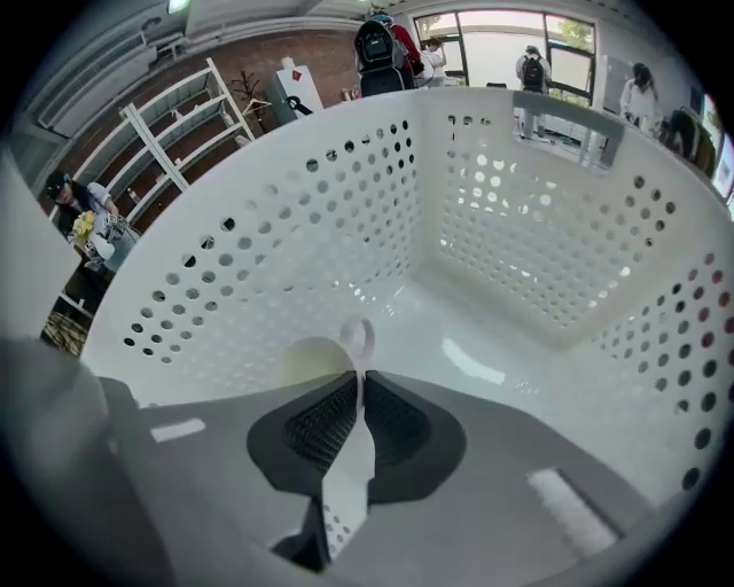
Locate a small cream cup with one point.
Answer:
(301,370)

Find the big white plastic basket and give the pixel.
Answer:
(516, 206)

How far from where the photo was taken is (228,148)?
67.59 inches
